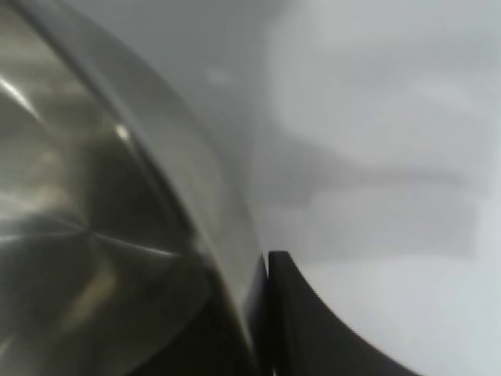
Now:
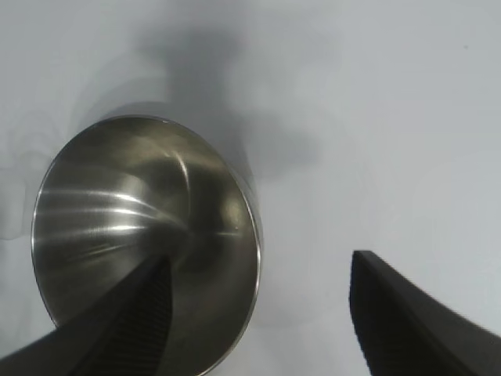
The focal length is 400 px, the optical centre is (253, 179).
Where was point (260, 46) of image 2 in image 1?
out of view
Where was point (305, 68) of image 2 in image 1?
out of view
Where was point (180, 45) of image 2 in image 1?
out of view
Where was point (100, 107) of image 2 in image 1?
out of view
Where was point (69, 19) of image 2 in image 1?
out of view
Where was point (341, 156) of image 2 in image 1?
out of view
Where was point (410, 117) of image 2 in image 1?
out of view
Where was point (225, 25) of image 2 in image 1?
out of view
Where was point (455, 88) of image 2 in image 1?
out of view
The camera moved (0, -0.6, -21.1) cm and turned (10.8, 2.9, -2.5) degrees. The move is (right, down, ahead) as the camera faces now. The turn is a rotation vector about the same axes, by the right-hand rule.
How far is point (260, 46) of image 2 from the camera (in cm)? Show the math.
In image 1: out of view, so can't triangulate
Estimated depth: about 29.9 cm
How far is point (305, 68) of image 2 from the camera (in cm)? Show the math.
In image 1: out of view, so can't triangulate
Estimated depth: about 28.9 cm
